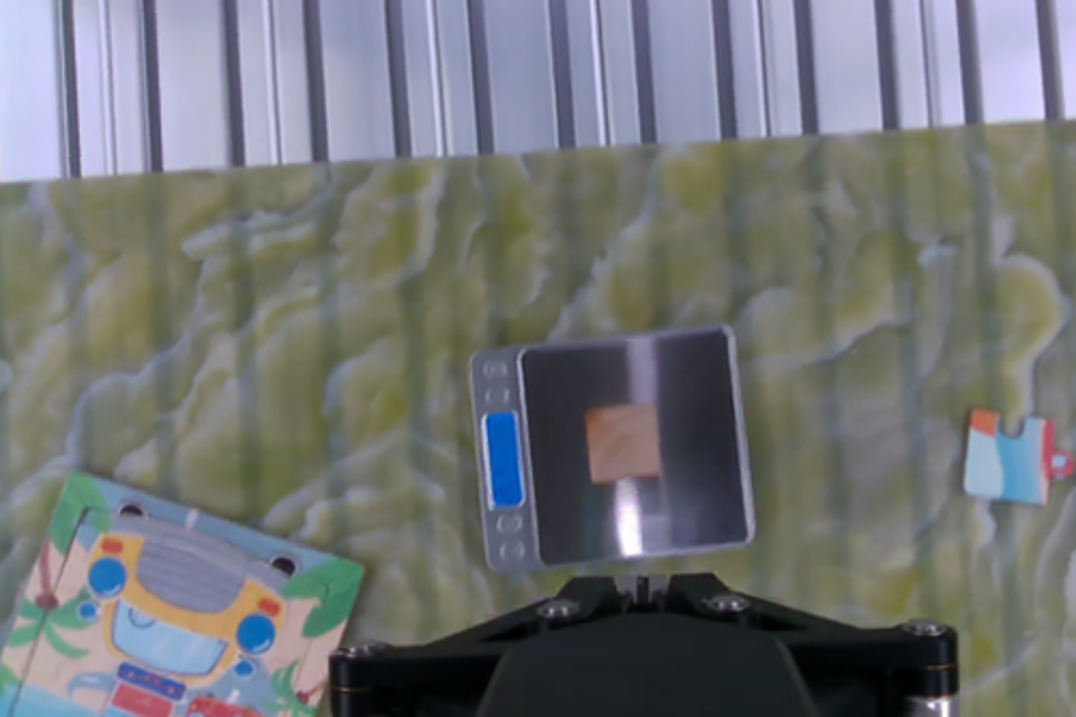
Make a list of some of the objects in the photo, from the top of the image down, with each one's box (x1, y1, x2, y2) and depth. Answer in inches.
1. digital kitchen scale: [470, 326, 754, 571]; 17.0 in
2. brown wooden square: [586, 404, 661, 485]; 17.0 in
3. jigsaw puzzle piece: [964, 410, 1074, 504]; 18.8 in

